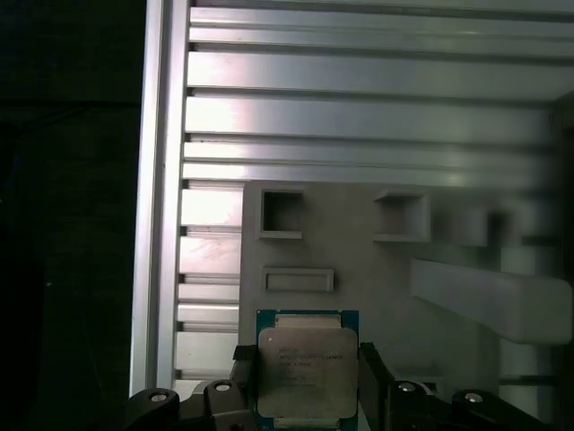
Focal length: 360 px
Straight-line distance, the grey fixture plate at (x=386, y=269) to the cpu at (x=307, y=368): 7 inches.
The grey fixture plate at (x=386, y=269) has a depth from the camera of 12 inches.
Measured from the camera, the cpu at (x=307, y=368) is 6 inches away.
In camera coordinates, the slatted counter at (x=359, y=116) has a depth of 12 inches.
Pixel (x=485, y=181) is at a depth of 12 inches.
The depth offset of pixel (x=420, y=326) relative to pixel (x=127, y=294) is -33 inches.
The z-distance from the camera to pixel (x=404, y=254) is 12 inches.
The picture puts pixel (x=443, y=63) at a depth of 12 inches.
